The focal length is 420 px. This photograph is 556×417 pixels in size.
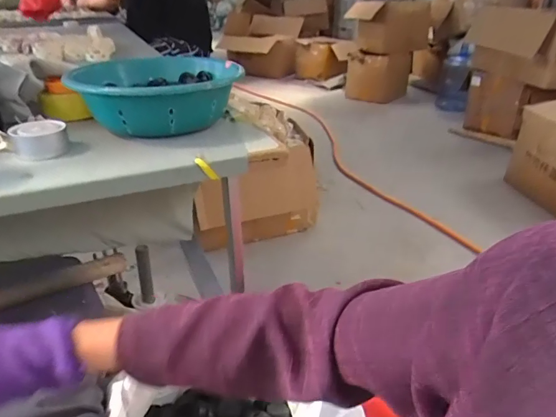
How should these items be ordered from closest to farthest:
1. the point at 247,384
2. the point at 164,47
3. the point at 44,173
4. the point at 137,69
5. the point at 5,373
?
the point at 5,373 → the point at 247,384 → the point at 44,173 → the point at 137,69 → the point at 164,47

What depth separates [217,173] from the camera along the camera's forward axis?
21.76 inches

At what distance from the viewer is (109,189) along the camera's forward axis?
1.672 ft

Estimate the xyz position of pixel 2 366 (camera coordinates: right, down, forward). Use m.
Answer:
(-0.199, 0.114, 0.301)

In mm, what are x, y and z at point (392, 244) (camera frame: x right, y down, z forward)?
(465, 145, 1691)

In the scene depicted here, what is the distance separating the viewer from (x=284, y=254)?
162.3 cm

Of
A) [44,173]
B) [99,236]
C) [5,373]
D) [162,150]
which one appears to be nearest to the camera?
[5,373]

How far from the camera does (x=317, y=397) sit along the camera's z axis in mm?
336

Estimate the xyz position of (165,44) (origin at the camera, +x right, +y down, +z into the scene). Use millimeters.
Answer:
(-503, -737, 1871)

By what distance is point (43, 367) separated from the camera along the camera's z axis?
312 millimetres

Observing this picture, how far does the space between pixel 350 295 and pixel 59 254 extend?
1.688 feet

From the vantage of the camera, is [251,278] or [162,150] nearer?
[162,150]

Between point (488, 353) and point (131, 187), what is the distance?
1.411 feet

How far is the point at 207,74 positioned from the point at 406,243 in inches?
47.41

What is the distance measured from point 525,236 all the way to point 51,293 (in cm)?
57.7

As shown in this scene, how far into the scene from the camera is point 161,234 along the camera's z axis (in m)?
0.718

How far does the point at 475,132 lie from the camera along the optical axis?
264.3cm

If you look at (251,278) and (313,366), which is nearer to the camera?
(313,366)

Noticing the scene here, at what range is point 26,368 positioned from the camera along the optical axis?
0.307 m

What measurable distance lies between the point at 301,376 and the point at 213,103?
1.337 ft

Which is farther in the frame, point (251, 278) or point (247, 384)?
point (251, 278)

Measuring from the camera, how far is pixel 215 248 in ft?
4.846

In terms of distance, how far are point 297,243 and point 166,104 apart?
1142 millimetres
